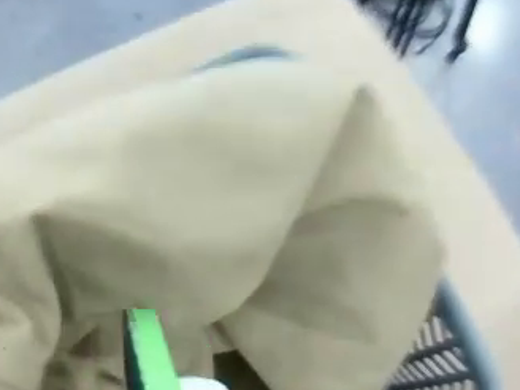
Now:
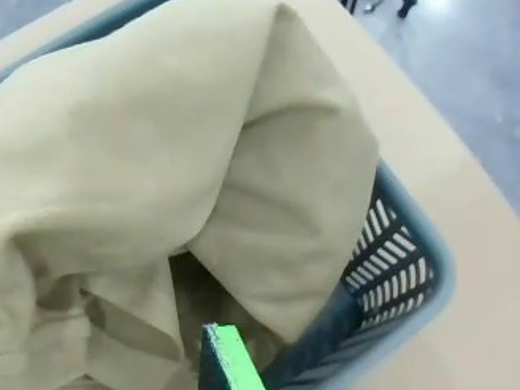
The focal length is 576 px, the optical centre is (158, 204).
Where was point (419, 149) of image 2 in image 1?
[463, 231]
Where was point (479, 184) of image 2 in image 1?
[518, 272]
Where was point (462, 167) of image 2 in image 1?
[503, 253]
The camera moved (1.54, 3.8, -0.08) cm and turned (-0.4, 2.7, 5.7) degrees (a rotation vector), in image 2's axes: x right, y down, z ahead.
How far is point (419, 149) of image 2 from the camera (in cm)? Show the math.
In image 1: (463, 231)
Lens distortion: too large to triangulate
Depth by eye ≈ 41.8 cm
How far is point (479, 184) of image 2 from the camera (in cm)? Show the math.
In image 1: (518, 272)
Lens distortion: too large to triangulate
Depth by eye ≈ 39.4 cm
